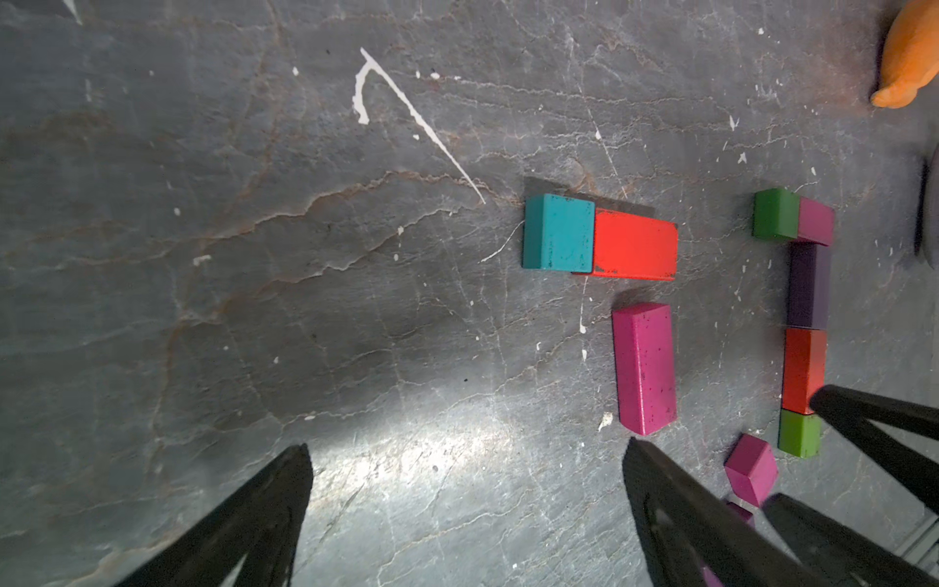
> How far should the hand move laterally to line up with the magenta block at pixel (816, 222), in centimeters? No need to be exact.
26 centimeters to the right
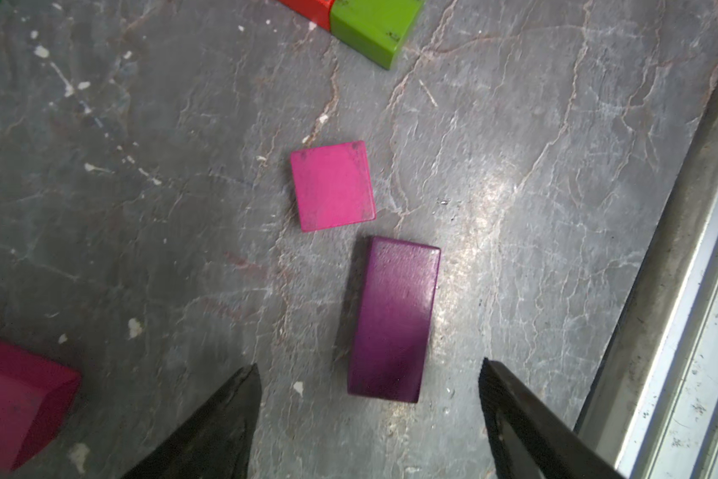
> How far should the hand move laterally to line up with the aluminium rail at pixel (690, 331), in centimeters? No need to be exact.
16 centimeters to the right
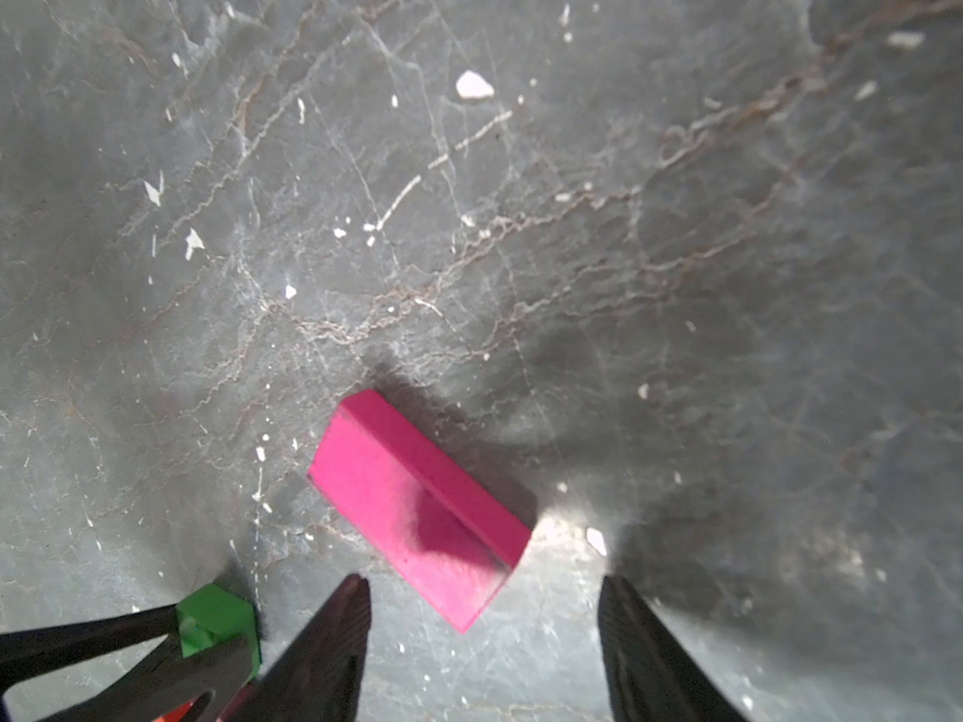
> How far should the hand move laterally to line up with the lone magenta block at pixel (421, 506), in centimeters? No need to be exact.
2 centimeters to the left
